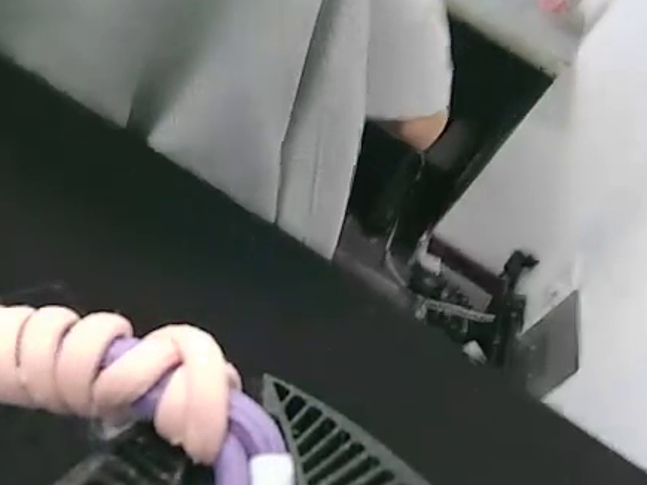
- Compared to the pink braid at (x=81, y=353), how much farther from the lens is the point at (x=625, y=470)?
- 44.8 cm
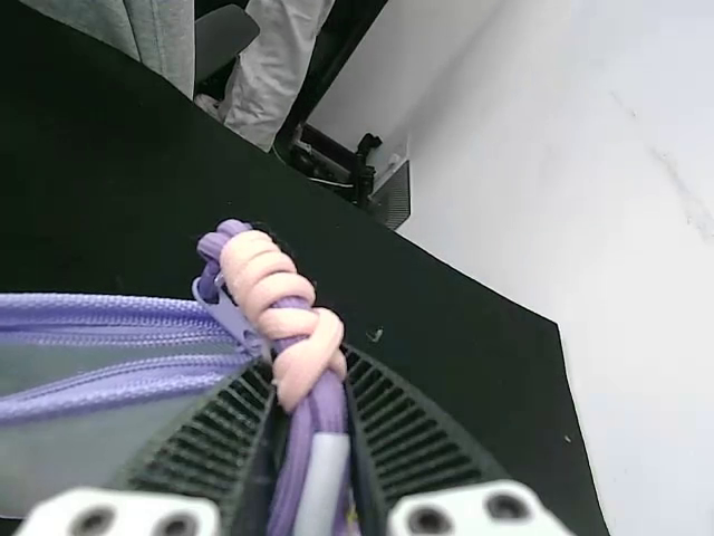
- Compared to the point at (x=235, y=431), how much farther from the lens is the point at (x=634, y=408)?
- 55.4 cm
